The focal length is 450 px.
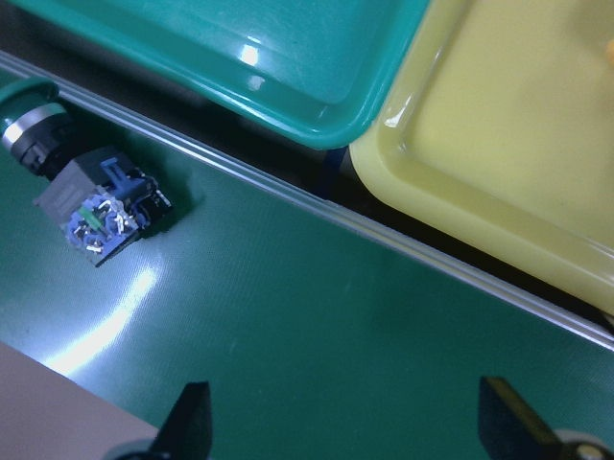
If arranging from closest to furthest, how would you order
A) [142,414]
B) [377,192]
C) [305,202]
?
[305,202], [377,192], [142,414]

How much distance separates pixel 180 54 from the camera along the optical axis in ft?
0.78

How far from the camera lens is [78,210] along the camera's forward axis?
192mm

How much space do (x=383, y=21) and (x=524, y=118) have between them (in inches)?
3.34

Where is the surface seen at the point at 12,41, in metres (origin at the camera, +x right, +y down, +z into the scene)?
(-0.189, -0.121, 0.283)

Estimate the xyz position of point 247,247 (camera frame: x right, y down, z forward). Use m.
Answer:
(-0.028, 0.008, 0.205)

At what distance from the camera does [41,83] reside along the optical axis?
19.5 centimetres

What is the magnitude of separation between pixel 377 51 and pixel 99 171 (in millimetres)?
135

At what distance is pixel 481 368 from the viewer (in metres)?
0.19

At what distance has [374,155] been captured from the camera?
21.7 cm

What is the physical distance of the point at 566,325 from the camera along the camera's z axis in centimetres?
18.1

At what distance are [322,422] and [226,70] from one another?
18.7 centimetres

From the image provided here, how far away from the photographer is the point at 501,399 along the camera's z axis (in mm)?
129

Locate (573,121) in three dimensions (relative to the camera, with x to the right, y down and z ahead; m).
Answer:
(0.130, -0.053, 0.218)

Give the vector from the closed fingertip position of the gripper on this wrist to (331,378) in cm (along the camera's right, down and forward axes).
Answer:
(-0.1, 1.2, 5.1)

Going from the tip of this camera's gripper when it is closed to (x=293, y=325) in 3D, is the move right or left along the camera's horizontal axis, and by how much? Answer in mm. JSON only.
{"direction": "left", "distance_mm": 19}

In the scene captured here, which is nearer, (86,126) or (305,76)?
(86,126)

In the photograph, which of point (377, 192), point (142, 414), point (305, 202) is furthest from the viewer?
point (142, 414)

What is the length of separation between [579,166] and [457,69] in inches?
3.07

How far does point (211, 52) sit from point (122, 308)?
0.479 ft

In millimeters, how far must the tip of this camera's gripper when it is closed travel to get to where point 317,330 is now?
49

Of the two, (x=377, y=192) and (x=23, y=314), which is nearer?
(x=377, y=192)

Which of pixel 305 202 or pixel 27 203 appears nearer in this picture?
pixel 305 202

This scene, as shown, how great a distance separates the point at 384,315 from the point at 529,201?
102 millimetres

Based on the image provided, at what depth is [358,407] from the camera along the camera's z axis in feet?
0.69

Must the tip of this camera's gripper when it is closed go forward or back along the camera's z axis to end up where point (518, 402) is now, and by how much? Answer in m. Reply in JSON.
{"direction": "back", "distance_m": 0.034}

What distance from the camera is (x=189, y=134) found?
0.27 meters
